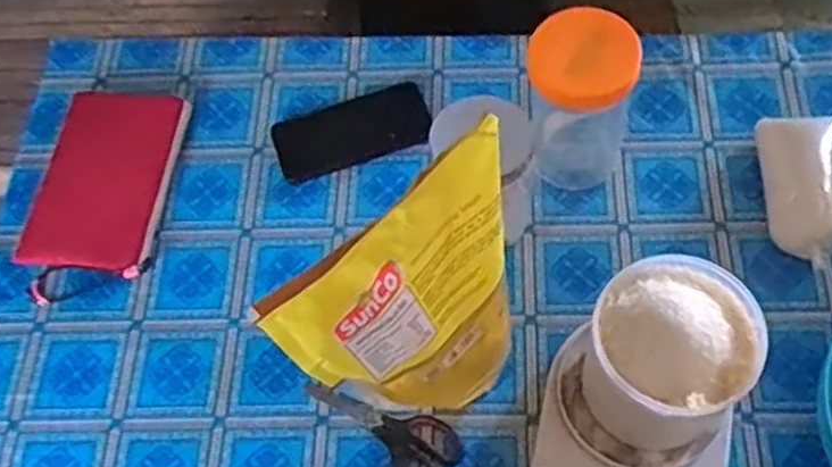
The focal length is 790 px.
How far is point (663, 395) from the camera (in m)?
0.56
